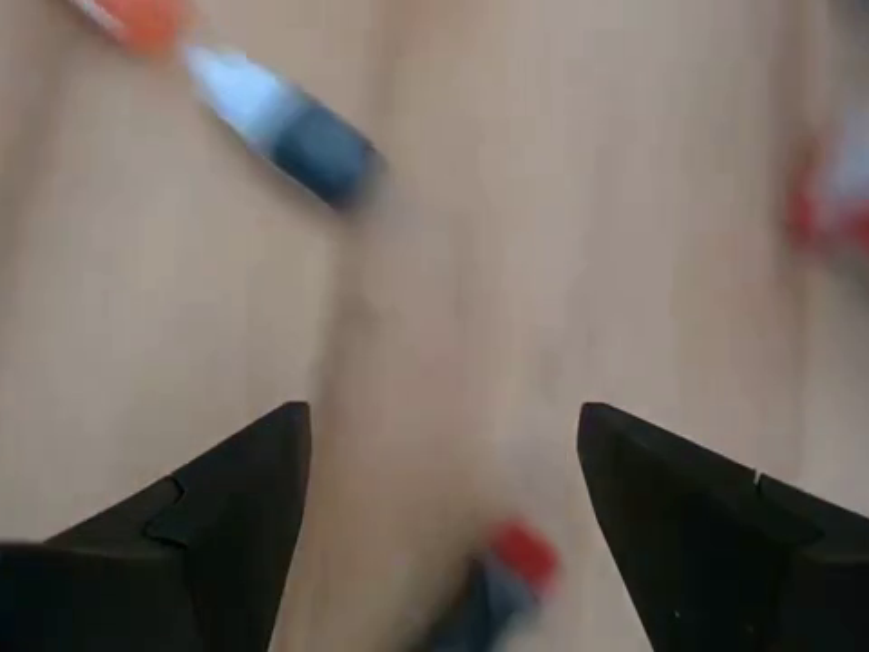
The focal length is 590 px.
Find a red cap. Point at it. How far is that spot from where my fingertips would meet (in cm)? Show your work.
Where the fingertips would meet: at (450, 433), depth ≈ 11.0 cm
Red cap: at (522, 549), depth ≈ 13.8 cm
Forward = object depth - fingertip depth = 13.8 - 11.0 = 2.8 cm
Right of the fingertips ≈ 2.0 cm
Down from the fingertips ≈ 3.2 cm
Total distance = √(forward² + right² + down²) = √(2.8² + 2.0² + 3.2²) = 4.7 cm
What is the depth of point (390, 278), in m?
0.144
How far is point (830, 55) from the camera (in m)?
0.188
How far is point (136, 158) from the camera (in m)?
0.136
